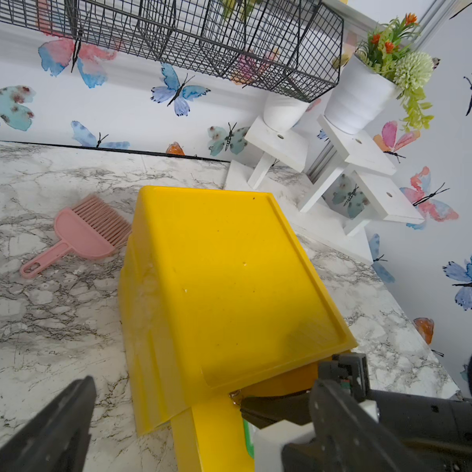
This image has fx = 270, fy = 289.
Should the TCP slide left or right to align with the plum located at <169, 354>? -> not visible
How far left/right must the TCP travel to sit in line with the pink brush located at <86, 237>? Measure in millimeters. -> 202 to the left
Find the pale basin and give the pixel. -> not found
